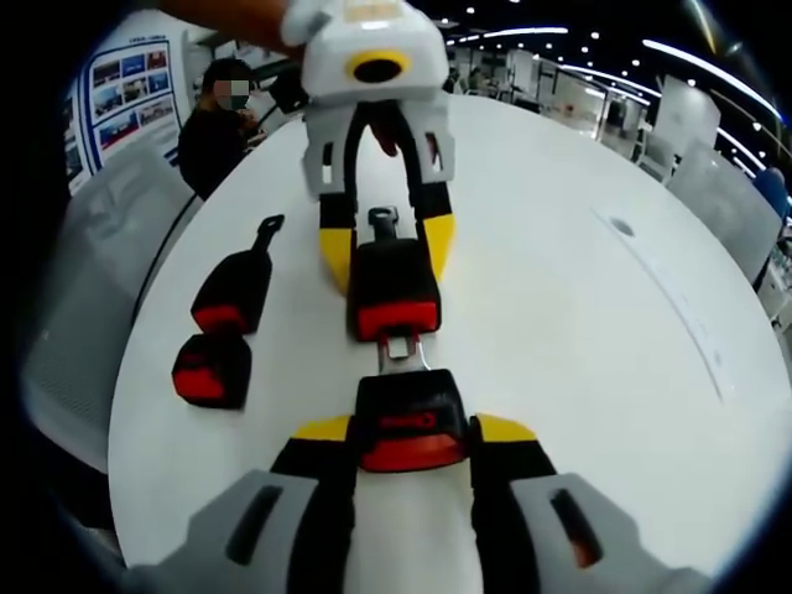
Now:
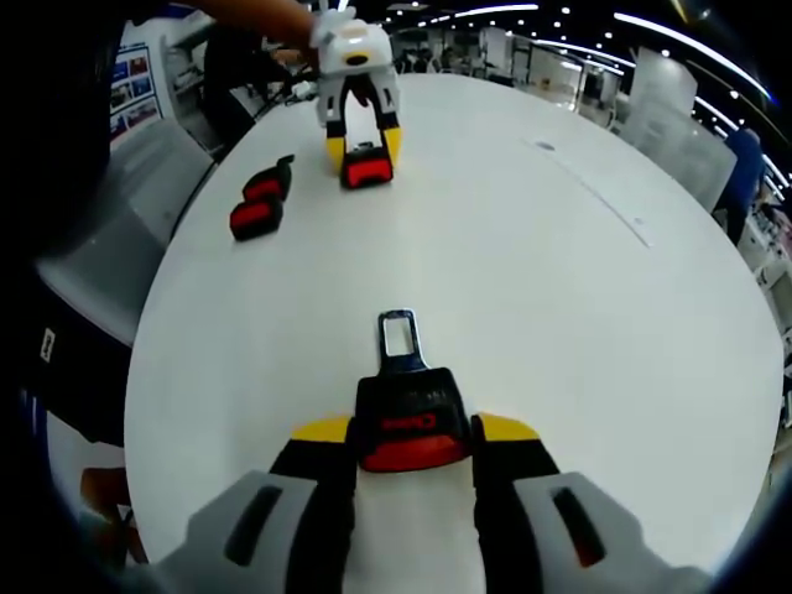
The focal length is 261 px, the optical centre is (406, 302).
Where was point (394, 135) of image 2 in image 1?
[440, 228]
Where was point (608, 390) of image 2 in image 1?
out of view
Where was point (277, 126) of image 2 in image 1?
[282, 152]
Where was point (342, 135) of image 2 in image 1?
[349, 221]
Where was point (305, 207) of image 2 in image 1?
[283, 359]
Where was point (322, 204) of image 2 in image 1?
[310, 362]
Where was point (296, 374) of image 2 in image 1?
out of view
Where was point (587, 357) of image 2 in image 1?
out of view
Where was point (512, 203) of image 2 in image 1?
[607, 378]
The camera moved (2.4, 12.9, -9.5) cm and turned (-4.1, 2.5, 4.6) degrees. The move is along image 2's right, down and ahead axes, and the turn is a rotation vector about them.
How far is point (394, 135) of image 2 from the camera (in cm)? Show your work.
Same point in image 1: (440, 228)
Lens distortion: too large to triangulate
Estimated depth: about 24.9 cm
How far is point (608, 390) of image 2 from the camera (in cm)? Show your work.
Same point in image 1: out of view, so can't triangulate
Estimated depth: about 12.3 cm
